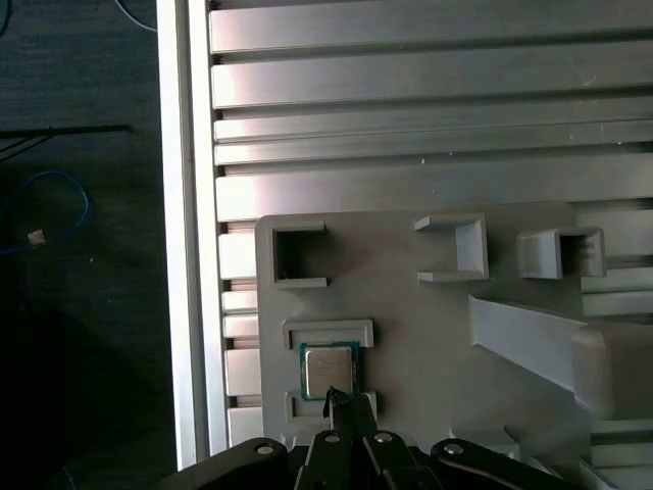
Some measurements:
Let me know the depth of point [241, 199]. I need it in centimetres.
27.8
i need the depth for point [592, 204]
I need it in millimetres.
277
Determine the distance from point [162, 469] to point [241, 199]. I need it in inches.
44.5
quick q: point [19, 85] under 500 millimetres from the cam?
No
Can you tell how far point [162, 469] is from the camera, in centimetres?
111.5
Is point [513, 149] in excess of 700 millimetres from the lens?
No
